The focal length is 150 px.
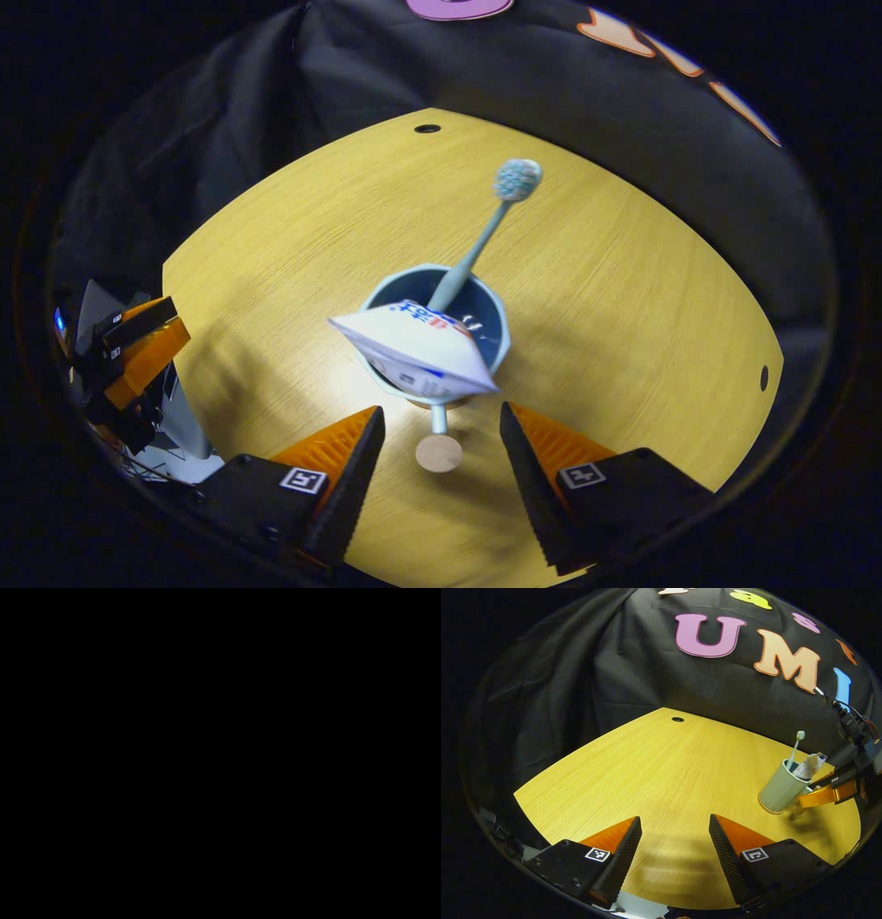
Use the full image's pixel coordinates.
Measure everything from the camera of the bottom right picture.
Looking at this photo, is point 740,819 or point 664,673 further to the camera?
point 664,673

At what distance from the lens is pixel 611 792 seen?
25.8 cm

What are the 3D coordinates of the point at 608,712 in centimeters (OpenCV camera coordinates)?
(-26.9, -23.2, 67.8)

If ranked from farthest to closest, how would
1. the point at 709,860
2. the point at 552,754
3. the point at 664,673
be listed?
the point at 664,673
the point at 552,754
the point at 709,860

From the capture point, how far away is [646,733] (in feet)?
1.54

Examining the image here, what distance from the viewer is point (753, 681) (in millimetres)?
458

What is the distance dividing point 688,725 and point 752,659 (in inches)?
17.41

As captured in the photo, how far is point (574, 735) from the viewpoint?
598 mm

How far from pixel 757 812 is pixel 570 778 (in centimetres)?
39.6

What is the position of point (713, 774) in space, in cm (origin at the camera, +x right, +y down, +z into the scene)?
(12.2, 5.6, 32.7)

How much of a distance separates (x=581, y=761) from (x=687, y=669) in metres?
0.57

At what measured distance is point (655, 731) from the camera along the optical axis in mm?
491

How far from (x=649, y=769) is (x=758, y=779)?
0.28 meters

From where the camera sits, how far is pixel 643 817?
0.22 metres

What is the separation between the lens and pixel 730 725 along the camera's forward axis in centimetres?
62.5

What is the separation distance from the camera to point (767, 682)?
1.410 feet

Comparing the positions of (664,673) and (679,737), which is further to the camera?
(664,673)
